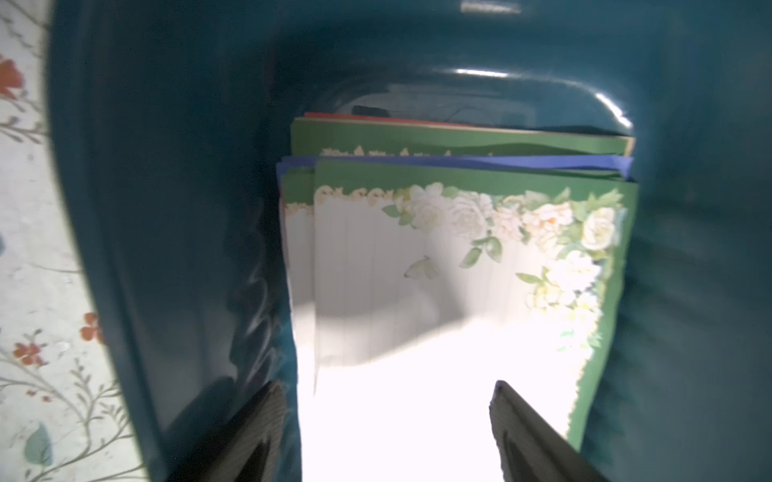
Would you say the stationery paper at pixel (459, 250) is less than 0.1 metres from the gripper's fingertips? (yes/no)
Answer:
yes
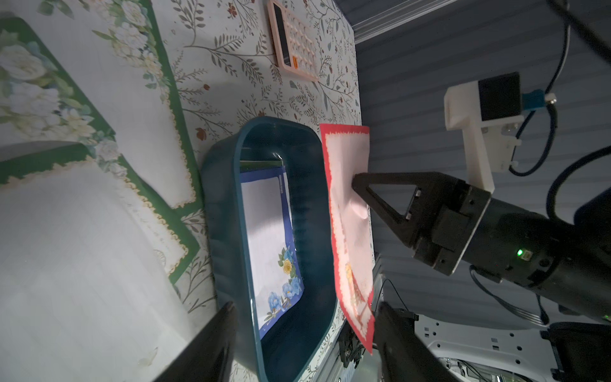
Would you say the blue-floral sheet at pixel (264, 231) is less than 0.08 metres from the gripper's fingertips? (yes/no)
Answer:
no
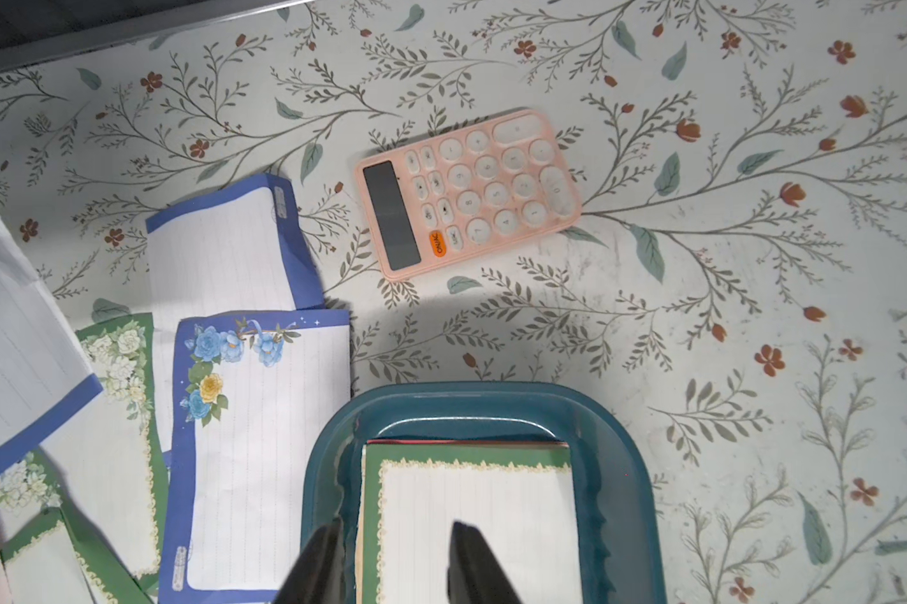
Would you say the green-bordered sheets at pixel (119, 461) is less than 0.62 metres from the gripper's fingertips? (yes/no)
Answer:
yes
